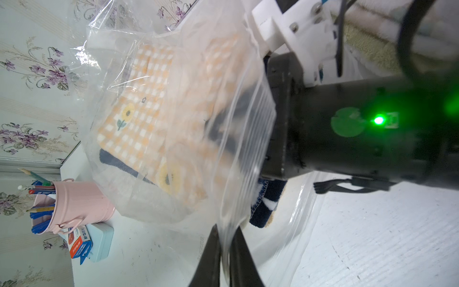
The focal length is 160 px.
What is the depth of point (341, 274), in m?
0.20
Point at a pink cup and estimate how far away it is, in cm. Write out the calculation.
Location: (82, 207)
Endpoints: (61, 181), (77, 226)
Span in pixels = √((77 − 61)² + (226 − 181)²) = 48 px
True span ≈ 9.2 cm
Depth = focal length × true span ÷ span in pixels = 160 × 9.2 ÷ 48 = 30.7 cm
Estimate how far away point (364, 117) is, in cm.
8.7
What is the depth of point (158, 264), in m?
0.31
